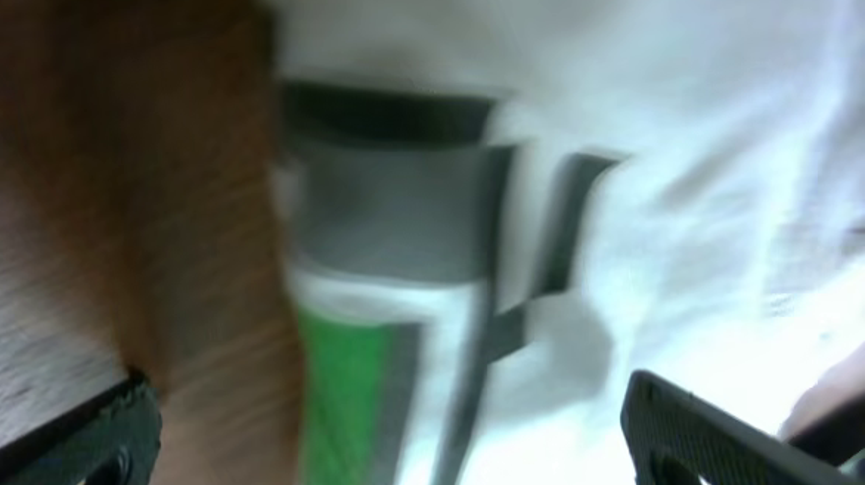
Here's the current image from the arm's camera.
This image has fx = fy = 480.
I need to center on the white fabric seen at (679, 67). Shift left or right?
Right
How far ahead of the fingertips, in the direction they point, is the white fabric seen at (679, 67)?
0.045 m
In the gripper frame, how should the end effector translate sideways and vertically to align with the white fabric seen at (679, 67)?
Right 0.067 m and up 0.058 m
